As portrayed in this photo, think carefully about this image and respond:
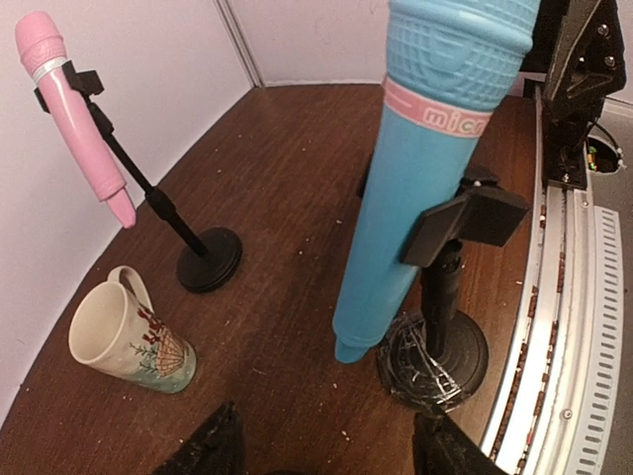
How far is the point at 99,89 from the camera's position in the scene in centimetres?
26.5

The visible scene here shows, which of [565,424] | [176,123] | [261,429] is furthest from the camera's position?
[176,123]

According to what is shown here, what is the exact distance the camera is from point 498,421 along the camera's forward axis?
25.2 cm

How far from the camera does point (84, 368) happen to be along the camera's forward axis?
0.42m

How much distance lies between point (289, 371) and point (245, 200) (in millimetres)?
301

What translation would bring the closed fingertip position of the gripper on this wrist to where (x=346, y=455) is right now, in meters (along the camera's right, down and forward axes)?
(0.020, 0.145, 0.181)

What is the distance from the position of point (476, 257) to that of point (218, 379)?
0.34m

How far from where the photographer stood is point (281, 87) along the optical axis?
783 mm

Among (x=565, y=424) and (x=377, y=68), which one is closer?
(x=565, y=424)

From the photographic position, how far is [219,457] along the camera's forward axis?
2.67 inches

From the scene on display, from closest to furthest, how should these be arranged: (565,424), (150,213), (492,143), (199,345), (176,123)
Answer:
(565,424) < (199,345) < (492,143) < (150,213) < (176,123)

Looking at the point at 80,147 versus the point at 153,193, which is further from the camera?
the point at 153,193

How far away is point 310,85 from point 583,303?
0.72 meters

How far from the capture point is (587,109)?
0.31 m

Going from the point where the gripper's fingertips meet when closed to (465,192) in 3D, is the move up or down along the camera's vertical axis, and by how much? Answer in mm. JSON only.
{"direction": "up", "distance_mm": 76}

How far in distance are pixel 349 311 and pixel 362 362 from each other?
18.8 cm

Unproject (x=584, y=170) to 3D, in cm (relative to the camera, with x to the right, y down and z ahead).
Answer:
(37.6, -11.1, 37.4)

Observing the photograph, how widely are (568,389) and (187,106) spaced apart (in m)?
0.88

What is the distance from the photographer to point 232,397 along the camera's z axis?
33.9 cm

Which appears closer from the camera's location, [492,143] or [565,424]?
[565,424]

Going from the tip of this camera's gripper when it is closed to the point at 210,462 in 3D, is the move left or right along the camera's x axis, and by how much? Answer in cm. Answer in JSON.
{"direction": "left", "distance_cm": 2.8}

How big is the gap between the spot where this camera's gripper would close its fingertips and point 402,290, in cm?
7.2

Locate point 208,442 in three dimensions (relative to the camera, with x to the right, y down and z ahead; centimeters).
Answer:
(-2.9, 4.9, 7.0)

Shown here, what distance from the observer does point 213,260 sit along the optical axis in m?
0.45

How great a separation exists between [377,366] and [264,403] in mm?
127

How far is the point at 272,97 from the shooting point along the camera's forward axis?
0.76 meters

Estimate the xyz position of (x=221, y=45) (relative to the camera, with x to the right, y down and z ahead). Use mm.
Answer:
(-274, -534, 740)
